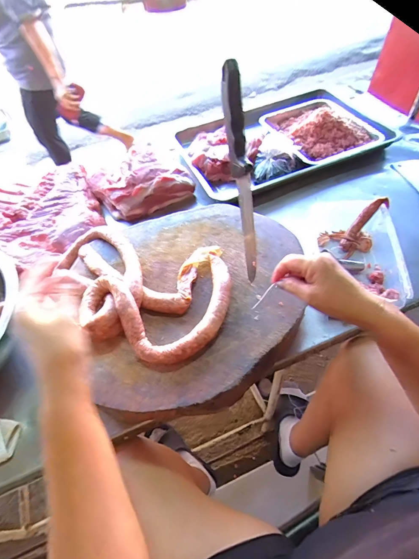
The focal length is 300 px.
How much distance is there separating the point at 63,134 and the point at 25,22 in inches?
45.42

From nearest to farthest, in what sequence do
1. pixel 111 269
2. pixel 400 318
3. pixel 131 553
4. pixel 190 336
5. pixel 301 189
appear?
1. pixel 131 553
2. pixel 400 318
3. pixel 190 336
4. pixel 111 269
5. pixel 301 189

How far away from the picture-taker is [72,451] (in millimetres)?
271

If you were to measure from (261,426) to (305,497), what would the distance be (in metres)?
0.241

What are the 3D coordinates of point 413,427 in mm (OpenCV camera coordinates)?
(309, 224, 462)

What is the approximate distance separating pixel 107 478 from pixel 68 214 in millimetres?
631

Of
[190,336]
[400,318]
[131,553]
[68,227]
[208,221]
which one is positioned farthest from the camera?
[68,227]

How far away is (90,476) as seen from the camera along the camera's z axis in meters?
0.274

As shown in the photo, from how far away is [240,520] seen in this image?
1.543 feet

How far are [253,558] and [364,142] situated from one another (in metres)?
0.948

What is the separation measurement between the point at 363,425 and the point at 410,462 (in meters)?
0.072

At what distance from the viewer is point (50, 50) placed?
52.99 inches

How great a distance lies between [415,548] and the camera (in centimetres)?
23.5

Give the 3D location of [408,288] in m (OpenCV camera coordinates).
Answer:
(0.340, 0.015, 0.517)

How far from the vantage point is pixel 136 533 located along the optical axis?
0.296 m

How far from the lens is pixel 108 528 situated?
0.871ft

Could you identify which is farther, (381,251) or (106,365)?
(381,251)

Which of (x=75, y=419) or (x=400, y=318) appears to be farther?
(x=400, y=318)

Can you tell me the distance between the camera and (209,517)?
0.451 metres

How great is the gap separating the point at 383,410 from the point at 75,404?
0.461m

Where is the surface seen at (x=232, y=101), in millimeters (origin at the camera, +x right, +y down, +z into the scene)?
(30, -227, 384)

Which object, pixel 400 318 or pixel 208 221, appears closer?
pixel 400 318

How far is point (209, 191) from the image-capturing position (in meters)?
0.783
